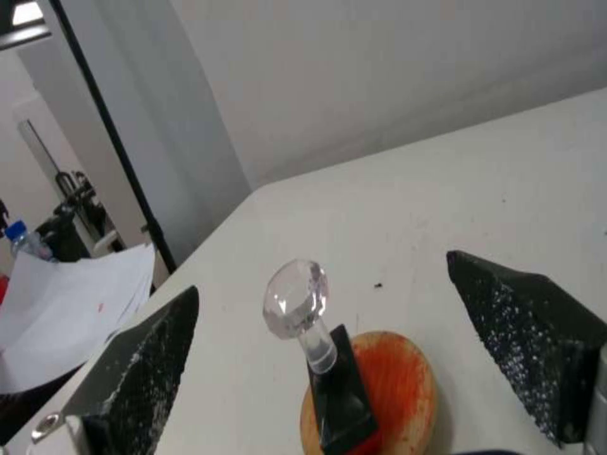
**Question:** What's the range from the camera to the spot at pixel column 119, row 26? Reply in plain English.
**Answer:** The z-distance from the camera to the spot at pixel column 119, row 26 is 584 millimetres.

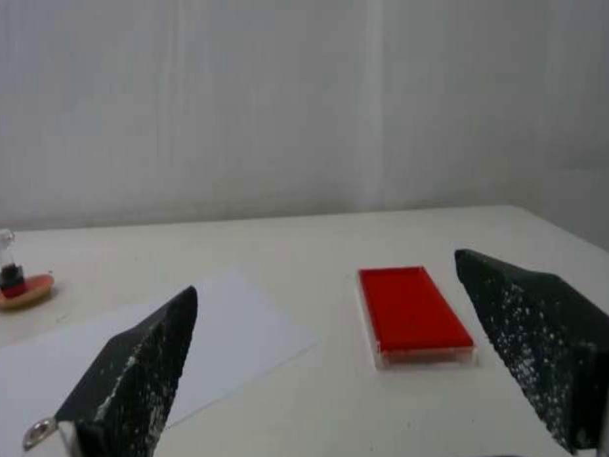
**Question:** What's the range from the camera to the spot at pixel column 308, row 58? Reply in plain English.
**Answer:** The z-distance from the camera to the spot at pixel column 308, row 58 is 581 millimetres.

